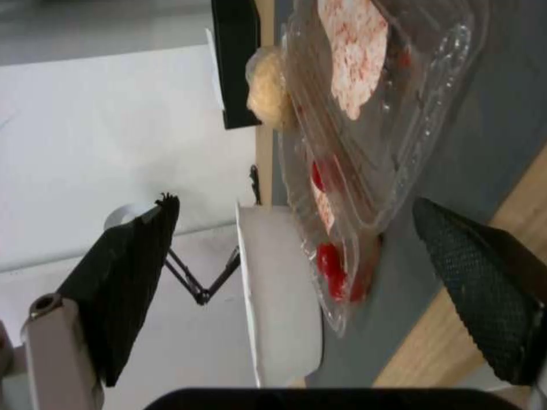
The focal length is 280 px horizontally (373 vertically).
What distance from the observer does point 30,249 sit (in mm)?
983

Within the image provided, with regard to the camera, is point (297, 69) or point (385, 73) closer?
point (385, 73)

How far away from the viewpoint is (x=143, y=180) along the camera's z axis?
919mm

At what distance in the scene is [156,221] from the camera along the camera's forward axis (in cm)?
10.7

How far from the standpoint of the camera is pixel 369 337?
24.3 centimetres

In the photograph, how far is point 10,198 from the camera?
2.789 feet

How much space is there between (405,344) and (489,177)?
0.363ft

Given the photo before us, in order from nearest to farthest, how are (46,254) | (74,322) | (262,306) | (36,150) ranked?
1. (74,322)
2. (262,306)
3. (36,150)
4. (46,254)

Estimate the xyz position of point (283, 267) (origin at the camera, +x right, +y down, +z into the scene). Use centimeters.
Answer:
(1.2, 5.7, 34.2)

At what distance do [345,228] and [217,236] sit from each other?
97.4cm

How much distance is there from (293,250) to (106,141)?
703mm

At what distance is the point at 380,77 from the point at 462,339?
0.114 meters

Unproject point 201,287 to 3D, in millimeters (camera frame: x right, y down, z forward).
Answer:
(-254, 219, 993)

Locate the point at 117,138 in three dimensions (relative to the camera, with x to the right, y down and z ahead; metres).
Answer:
(-0.450, -0.145, 0.813)

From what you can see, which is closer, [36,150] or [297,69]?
[297,69]

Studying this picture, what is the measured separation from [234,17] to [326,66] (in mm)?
429

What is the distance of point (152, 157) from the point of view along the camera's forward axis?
87.5 centimetres

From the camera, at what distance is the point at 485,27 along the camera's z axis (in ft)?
0.361

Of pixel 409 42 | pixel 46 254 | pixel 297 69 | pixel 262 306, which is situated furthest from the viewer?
pixel 46 254

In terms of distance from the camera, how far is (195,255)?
3.677 feet

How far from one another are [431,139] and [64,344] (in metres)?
0.151

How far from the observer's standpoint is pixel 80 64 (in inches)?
26.71

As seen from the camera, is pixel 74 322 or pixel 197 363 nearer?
pixel 74 322
